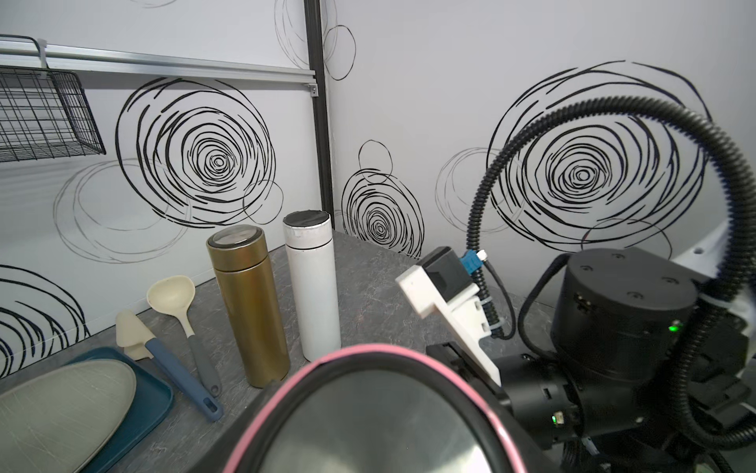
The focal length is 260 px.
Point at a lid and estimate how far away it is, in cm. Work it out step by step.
Location: (237, 247)
Opposite edges: (231, 226), (245, 269)
Size in pixels = sqrt((245 - 231)**2 + (269 - 226)**2) = 45 px
True size ~ 5.6 cm
Distance from the camera = focal length * true size / size in pixels = 260 * 5.6 / 45 = 32.4 cm
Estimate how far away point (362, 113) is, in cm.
72.6
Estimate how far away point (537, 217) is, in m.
0.556
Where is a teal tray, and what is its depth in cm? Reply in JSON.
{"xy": [151, 406], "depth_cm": 36.0}
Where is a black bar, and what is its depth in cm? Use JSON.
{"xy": [327, 158], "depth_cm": 84.0}
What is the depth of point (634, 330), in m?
0.139
